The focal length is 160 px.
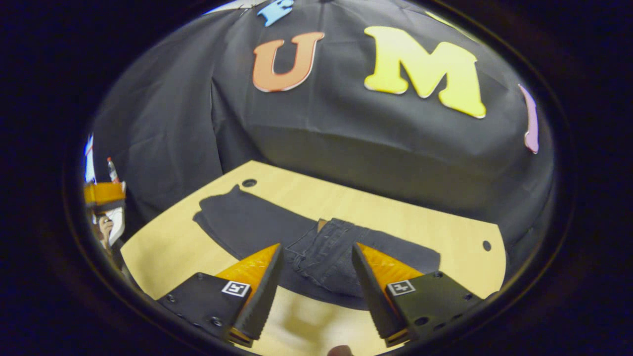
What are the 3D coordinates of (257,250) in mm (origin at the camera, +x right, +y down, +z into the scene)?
(-116, 151, 264)

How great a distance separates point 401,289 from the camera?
2.25 inches

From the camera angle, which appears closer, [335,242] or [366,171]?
[335,242]

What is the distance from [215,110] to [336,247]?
839 mm

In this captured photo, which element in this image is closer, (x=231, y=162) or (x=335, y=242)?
(x=335, y=242)

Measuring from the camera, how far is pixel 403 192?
450 mm

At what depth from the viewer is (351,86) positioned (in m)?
0.359

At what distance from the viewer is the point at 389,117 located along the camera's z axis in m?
0.355

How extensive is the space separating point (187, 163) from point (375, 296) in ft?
3.190

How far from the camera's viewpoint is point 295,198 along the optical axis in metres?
0.449

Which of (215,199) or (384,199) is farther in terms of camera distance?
(384,199)

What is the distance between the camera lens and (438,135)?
30.8cm

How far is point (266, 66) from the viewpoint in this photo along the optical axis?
41.7 centimetres

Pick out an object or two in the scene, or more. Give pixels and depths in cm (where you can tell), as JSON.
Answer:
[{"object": "table", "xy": [163, 251]}, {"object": "jeans", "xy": [277, 232], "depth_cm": 31.1}]

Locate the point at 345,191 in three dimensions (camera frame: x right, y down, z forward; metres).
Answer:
(0.089, 0.034, 0.496)

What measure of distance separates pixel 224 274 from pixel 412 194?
516mm

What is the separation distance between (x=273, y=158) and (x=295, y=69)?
0.397 metres

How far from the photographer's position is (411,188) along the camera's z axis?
0.431 m
